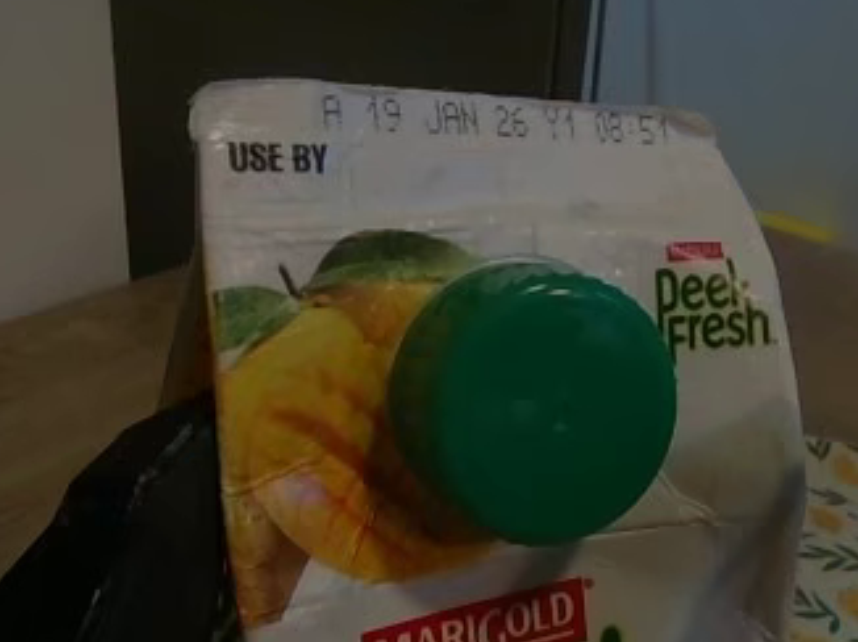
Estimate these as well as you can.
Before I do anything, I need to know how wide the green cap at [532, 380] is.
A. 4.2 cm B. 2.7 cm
B. 2.7 cm
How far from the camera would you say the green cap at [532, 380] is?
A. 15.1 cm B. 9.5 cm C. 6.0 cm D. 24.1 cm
B. 9.5 cm
